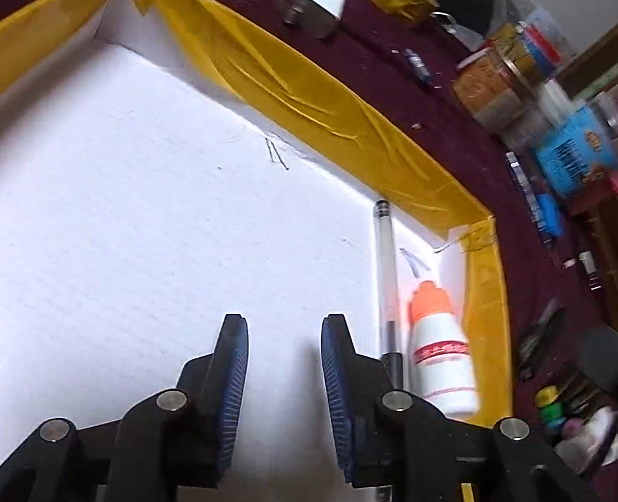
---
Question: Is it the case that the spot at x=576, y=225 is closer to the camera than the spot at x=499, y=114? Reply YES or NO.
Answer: NO

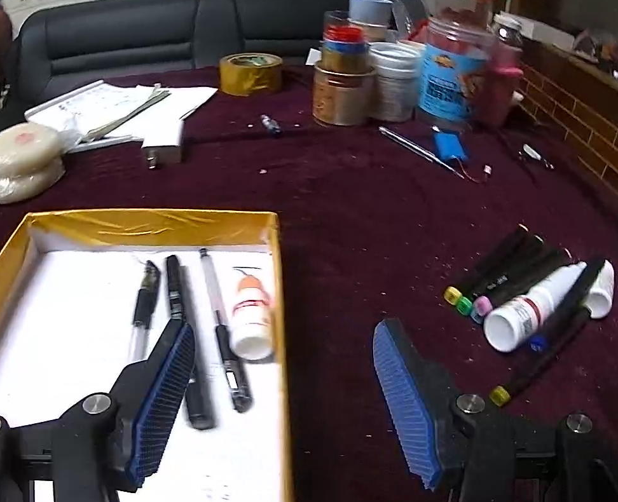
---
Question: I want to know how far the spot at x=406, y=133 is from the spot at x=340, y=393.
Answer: 39.8cm

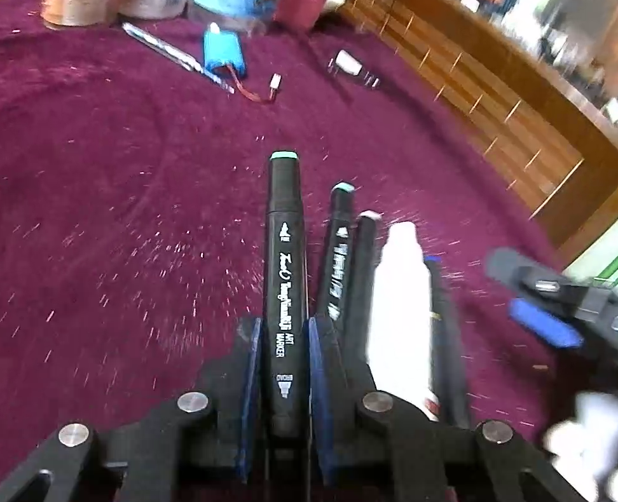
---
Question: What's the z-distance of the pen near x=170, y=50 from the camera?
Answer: 29.0cm

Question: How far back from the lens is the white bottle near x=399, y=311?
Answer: 18.6cm

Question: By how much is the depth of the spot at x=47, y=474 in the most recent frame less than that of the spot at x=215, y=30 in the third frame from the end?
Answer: 9.7cm

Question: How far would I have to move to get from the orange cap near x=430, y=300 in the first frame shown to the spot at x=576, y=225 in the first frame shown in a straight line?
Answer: 52.1cm

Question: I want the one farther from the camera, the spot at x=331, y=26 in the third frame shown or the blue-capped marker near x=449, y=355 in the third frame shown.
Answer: the spot at x=331, y=26 in the third frame shown

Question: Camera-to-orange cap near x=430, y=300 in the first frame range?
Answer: 18.0cm

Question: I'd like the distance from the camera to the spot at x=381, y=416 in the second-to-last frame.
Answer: 22.9cm

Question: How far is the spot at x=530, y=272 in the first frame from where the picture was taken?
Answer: 33.2cm

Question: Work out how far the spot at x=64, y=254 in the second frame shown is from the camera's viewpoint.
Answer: 30.0cm

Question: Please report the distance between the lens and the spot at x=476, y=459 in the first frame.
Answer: 6.8cm

